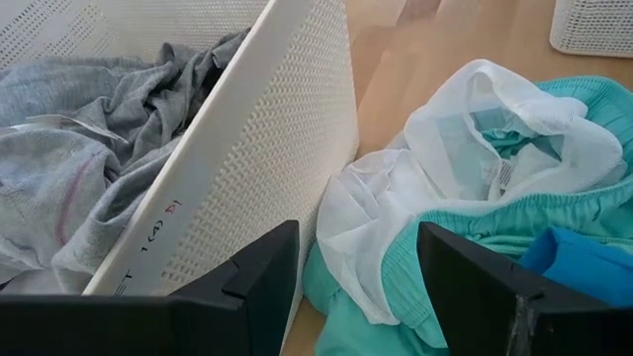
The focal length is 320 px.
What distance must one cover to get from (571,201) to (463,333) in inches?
6.15

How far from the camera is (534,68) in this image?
0.345 meters

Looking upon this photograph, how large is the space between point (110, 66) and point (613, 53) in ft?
1.571

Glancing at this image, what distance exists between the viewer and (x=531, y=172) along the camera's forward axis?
0.715ft

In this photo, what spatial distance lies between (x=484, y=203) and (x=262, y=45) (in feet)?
0.521

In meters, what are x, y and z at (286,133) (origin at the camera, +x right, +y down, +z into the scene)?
(-0.019, -0.027, 0.180)

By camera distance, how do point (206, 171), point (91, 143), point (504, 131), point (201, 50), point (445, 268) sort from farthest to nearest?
point (201, 50)
point (504, 131)
point (91, 143)
point (206, 171)
point (445, 268)

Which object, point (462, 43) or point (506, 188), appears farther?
point (462, 43)

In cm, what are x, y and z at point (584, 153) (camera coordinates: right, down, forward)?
(16.7, -1.7, 19.9)

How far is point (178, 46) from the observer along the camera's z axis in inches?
11.73

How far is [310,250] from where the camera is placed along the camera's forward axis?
0.866ft

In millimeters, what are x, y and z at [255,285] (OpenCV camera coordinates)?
(-13, 21, 65)

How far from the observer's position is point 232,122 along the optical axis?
13.2 centimetres

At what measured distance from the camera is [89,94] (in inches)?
10.00

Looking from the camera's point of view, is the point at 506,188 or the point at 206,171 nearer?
the point at 206,171

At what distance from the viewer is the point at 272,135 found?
166 mm

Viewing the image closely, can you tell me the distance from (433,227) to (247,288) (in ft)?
0.193

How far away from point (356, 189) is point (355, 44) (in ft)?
0.883

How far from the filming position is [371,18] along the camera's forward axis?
45.9 cm

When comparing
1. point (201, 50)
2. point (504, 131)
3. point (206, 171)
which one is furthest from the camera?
point (201, 50)

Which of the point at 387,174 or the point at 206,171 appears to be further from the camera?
the point at 387,174

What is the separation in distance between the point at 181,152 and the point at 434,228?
8.6cm

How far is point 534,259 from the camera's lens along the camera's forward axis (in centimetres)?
17.7
